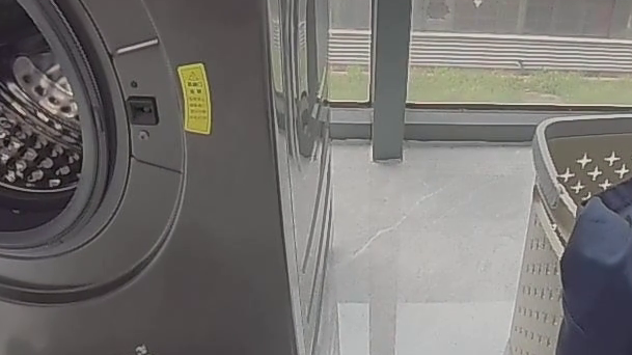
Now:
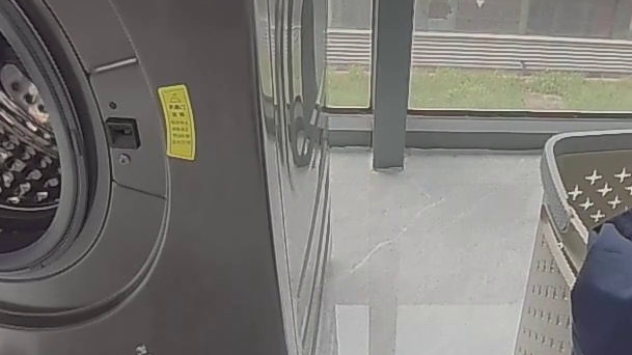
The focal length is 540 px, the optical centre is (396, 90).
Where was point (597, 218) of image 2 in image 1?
[585, 195]
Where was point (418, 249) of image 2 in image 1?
[417, 236]
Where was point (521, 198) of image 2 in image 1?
[517, 188]
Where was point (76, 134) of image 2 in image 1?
[98, 111]
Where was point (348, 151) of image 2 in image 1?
[348, 143]
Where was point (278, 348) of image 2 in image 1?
[285, 318]
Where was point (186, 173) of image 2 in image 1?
[202, 148]
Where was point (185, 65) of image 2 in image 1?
[203, 46]
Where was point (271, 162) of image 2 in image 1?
[280, 146]
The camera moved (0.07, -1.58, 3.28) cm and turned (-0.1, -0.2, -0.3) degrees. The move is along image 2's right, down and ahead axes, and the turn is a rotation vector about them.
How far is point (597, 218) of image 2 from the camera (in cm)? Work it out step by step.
In image 1: (585, 195)
Lens distortion: too large to triangulate
Depth by eye ≈ 65.3 cm
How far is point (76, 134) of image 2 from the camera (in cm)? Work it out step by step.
In image 1: (98, 111)
Lens distortion: too large to triangulate
Depth by eye ≈ 34.3 cm
